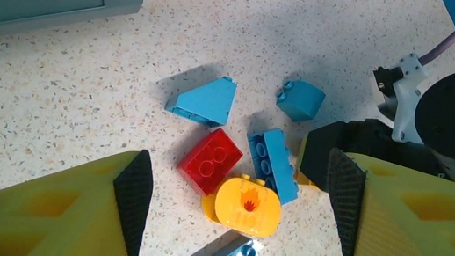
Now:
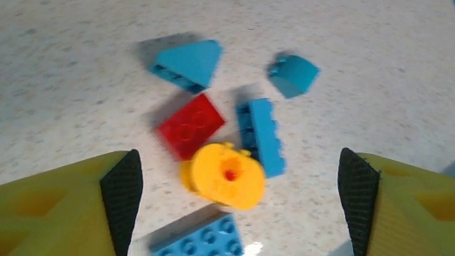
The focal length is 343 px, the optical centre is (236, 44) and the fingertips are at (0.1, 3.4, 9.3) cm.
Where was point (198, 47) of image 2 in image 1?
[213, 86]
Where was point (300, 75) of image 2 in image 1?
[306, 97]
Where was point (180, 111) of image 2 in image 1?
[199, 146]
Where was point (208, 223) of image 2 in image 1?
[231, 251]
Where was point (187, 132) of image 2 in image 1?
[207, 168]
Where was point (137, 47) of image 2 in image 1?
[154, 86]
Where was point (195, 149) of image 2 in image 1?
[216, 184]
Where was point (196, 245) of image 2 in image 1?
out of view
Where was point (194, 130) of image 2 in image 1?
[214, 165]
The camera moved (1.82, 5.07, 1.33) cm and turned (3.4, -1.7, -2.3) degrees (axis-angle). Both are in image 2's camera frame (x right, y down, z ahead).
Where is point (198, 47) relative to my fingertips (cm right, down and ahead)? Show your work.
In image 1: (213, 86)
Lens distortion: small
Corrected for the turn = (213, 86) rotated by (-3.4, 1.7, 2.3) degrees = (221, 106)
Shift in y = 106 - 47 = 59 px
Pixels from centre = 106 - 44 = 62 px
Depth = (focal length * move down - pixels from centre * move ahead) / shift = (343 * 5.07 - 62 * 1.33) / 59 = (1739.01 - 82.46) / 59 = 1656.55 / 59 = 28.1 cm
Right of the camera = (x - centre x) * depth / focal length = (198 - 236) * 28.1 / 343 = -3.1 cm
Down from the camera = (y - centre y) * depth / focal length = (47 - 44) * 28.1 / 343 = 0.2 cm
Offset = (right, down, depth) - fingertips = (-3.1, 0.2, 28.1) - (0.1, 3.4, 9.3) = (-3.2, -3.2, 18.8) cm
Would the fingertips close on that exact spot? no
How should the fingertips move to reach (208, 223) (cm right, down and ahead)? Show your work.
In image 1: (231, 251)
Lens distortion: small
Corrected for the turn = (231, 251) rotated by (-3.4, 1.7, 2.3) degrees = (232, 280)
Shift in y = 280 - 223 = 57 px
Pixels from centre = 280 - 44 = 236 px
Depth = (focal length * move down - pixels from centre * move ahead) / shift = (343 * 5.07 - 236 * 1.33) / 57 = (1739.01 - 313.88) / 57 = 1425.13 / 57 = 25.0 cm
Right of the camera = (x - centre x) * depth / focal length = (208 - 236) * 25.0 / 343 = -2.0 cm
Down from the camera = (y - centre y) * depth / focal length = (223 - 44) * 25.0 / 343 = 13.0 cm
Offset = (right, down, depth) - fingertips = (-2.0, 13.0, 25.0) - (0.1, 3.4, 9.3) = (-2.1, 9.6, 15.7) cm
Would the fingertips close on that exact spot? no
